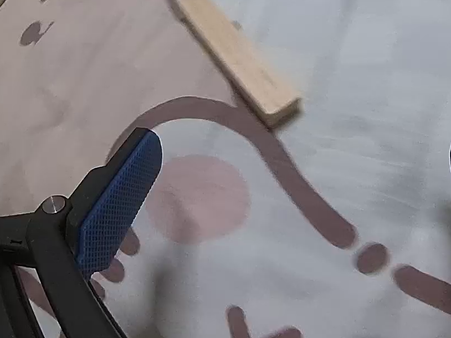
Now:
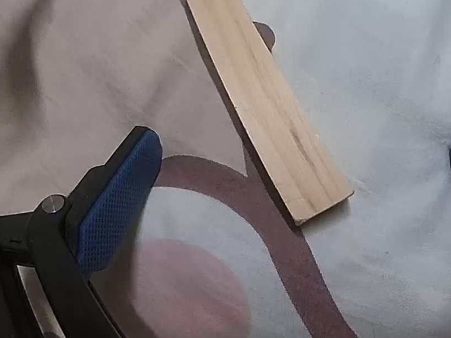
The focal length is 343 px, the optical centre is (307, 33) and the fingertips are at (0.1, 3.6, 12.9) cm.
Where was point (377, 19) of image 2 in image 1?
[304, 8]
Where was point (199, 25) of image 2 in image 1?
[192, 25]
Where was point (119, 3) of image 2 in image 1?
[133, 27]
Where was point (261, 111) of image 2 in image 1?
[240, 61]
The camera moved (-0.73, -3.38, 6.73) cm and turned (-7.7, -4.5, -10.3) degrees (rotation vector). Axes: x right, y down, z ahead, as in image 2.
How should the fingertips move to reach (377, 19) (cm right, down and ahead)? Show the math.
Match in image 1: (304, 8)
Lens distortion: small
Corrected for the turn = (304, 8) rotated by (7.7, 4.5, 10.3) degrees = (340, -37)
Disparity in y = -37 - 19 = -56 px
Pixels from centre = -37 - 33 = -70 px
Depth = (focal length * move down - pixels from centre * move ahead) / disparity = (343 * (-3.38) - (-70) * 6.73) / (-56) = (-1159.34 - (-471.1)) / (-56) = -688.24 / (-56) = 12.3 cm
Right of the camera = (x - centre x) * depth / focal length = (377 - 307) * 12.3 / 343 = 2.5 cm
Down from the camera = (y - centre y) * depth / focal length = (19 - 33) * 12.3 / 343 = -0.5 cm
Offset = (right, down, depth) - fingertips = (2.5, -0.5, 12.3) - (0.1, 3.6, 12.9) = (2.4, -4.1, -0.6) cm
Between the fingers? no
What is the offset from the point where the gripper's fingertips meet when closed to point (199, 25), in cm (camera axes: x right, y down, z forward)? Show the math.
Match in image 1: (192, 25)
Lens distortion: small
Corrected for the turn = (192, 25) rotated by (7.7, 4.5, 10.3) degrees = (227, -39)
Disparity in y = -39 - 25 = -64 px
Pixels from centre = -39 - 33 = -72 px
Depth = (focal length * move down - pixels from centre * move ahead) / disparity = (343 * (-3.38) - (-72) * 6.73) / (-64) = (-1159.34 - (-484.56)) / (-64) = -674.78 / (-64) = 10.5 cm
Right of the camera = (x - centre x) * depth / focal length = (199 - 307) * 10.5 / 343 = -3.3 cm
Down from the camera = (y - centre y) * depth / focal length = (25 - 33) * 10.5 / 343 = -0.2 cm
Offset = (right, down, depth) - fingertips = (-3.3, -0.2, 10.5) - (0.1, 3.6, 12.9) = (-3.4, -3.8, -2.4) cm
Between the fingers? no
